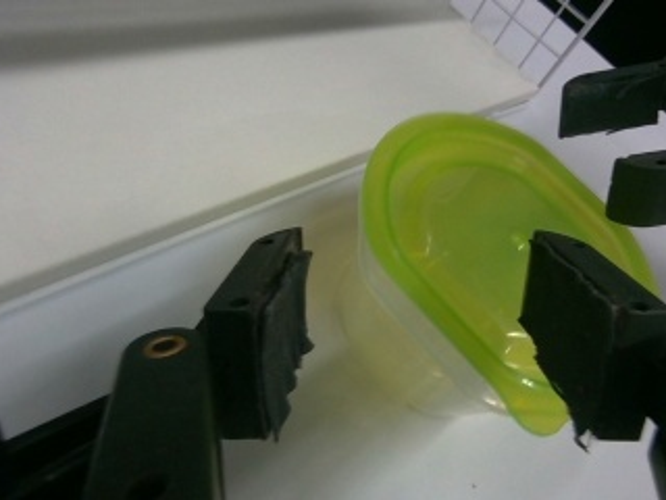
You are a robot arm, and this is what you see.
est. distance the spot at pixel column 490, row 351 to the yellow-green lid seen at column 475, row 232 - 4.6 cm.
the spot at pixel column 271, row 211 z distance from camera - 18.5 cm.
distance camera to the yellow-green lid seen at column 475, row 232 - 12.8 cm.
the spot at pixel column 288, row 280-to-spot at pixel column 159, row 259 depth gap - 6.7 cm.
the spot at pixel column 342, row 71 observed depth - 23.0 cm.
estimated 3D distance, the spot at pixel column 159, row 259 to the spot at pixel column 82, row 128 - 5.1 cm.
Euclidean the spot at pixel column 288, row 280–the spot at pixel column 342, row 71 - 17.1 cm.
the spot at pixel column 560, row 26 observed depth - 42.8 cm.
